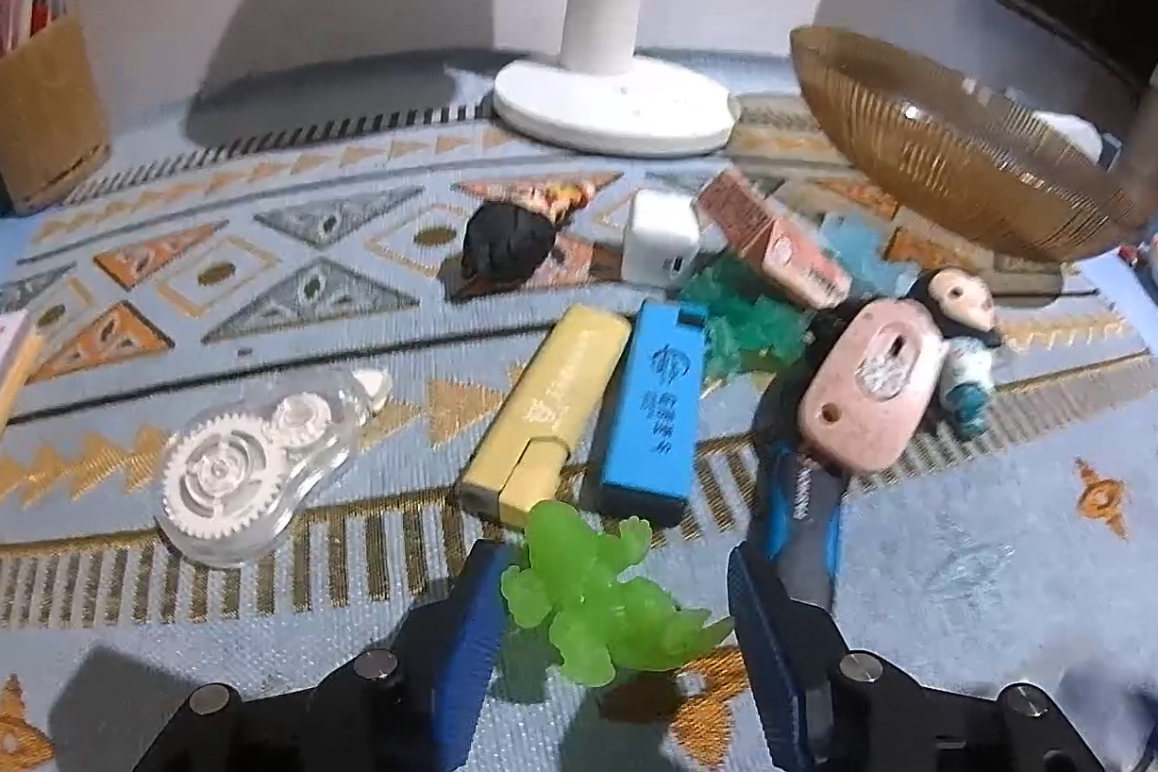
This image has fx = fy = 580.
Can you tell me which is farther away, the green toy at column 608, row 621 or the small figurine at column 959, row 296? small figurine
The yellow highlighter at column 513, row 472 — how wide is it in reality, in centimeters? Digits only. 2.3
What's the camera's distance to the yellow highlighter at column 513, row 472, in centimeters? Digits only. 14.6
